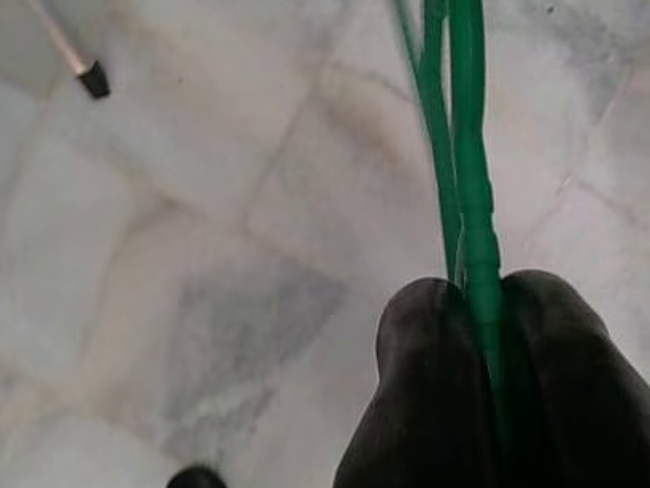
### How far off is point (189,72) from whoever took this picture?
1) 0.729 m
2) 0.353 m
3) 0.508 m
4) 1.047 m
1)

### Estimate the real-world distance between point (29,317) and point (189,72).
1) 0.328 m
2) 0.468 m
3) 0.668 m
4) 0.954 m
1)

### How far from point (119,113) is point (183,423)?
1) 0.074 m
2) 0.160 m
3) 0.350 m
3)

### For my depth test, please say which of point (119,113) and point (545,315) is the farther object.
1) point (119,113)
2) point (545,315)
1)

